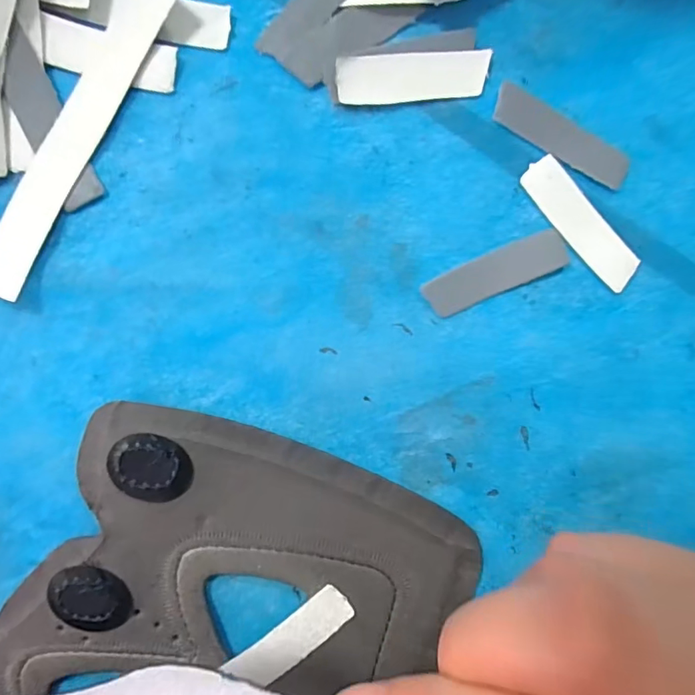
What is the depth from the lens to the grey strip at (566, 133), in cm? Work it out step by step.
Edge pixels: (498, 98), (625, 178)
Real span across the view ≈ 4.7 cm
Span in pixels = sqrt((625 - 498)^2 + (178 - 98)^2) = 150 px
Focal length ≈ 490 px
Distance from the camera = focal length * real span / span in pixels = 490 * 4.7 / 150 = 15.4 cm
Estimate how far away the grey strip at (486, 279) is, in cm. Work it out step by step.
Edge pixels: (426, 302), (564, 243)
Real span across the view ≈ 4.7 cm
Span in pixels = sqrt((564 - 426)^2 + (302 - 243)^2) = 150 px
Distance from the camera = focal length * real span / span in pixels = 490 * 4.7 / 150 = 15.4 cm
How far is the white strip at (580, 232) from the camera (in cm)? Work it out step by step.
Edge pixels: (530, 163), (629, 283)
Real span across the view ≈ 4.9 cm
Span in pixels = sqrt((629 - 530)^2 + (283 - 163)^2) = 156 px
Distance from the camera = focal length * real span / span in pixels = 490 * 4.9 / 156 = 15.4 cm
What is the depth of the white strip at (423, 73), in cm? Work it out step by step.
Edge pixels: (335, 82), (488, 74)
Real span across the view ≈ 4.7 cm
Span in pixels = sqrt((488 - 335)^2 + (82 - 74)^2) = 153 px
Distance from the camera = focal length * real span / span in pixels = 490 * 4.7 / 153 = 15.1 cm
